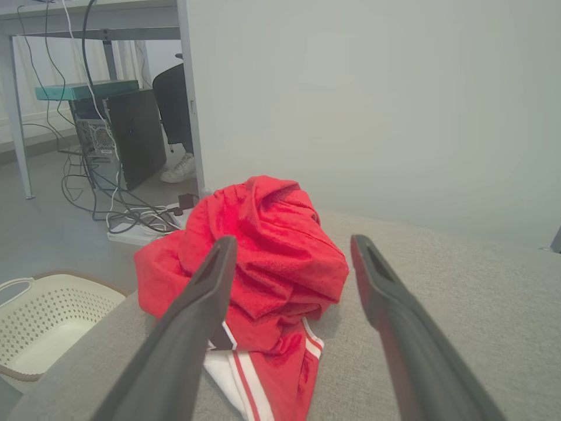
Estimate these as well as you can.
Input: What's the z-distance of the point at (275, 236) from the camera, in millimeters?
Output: The point at (275, 236) sits about 239 mm away.
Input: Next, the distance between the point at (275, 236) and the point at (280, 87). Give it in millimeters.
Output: It's about 612 mm.
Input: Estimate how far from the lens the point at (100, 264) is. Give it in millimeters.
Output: Roughly 1053 mm from the viewpoint.
